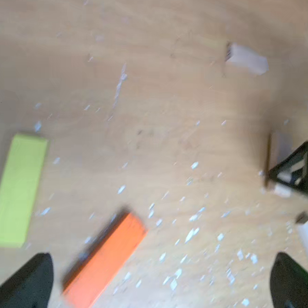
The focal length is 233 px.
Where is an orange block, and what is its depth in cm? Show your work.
Position in the image: (104, 265)
Opposite edges: (93, 252), (117, 272)
Span in the image = √((117 − 93)² + (272 − 252)²) = 31 px
True span ≈ 3.1 cm
Depth = focal length × true span ÷ span in the image = 233 × 3.1 ÷ 31 = 23.3 cm
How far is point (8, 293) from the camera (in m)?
0.071
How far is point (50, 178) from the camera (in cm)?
23.6
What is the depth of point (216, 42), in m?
0.384
